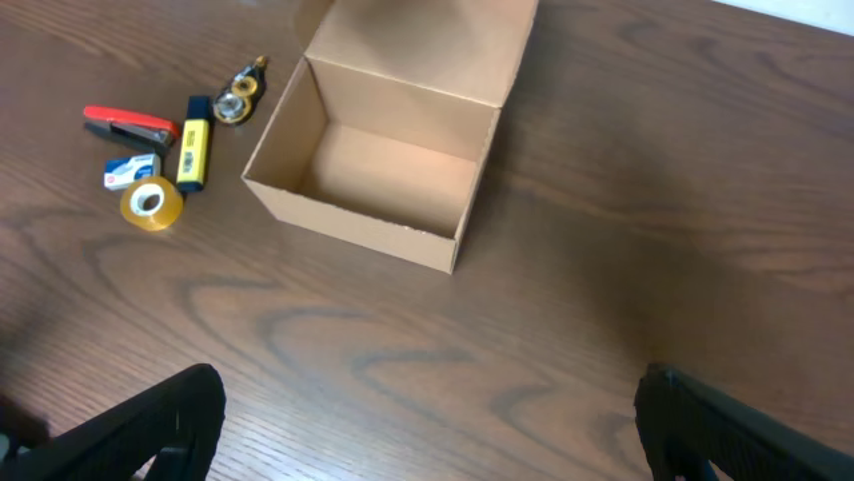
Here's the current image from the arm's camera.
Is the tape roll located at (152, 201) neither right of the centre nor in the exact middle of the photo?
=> yes
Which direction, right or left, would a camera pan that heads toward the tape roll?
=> left
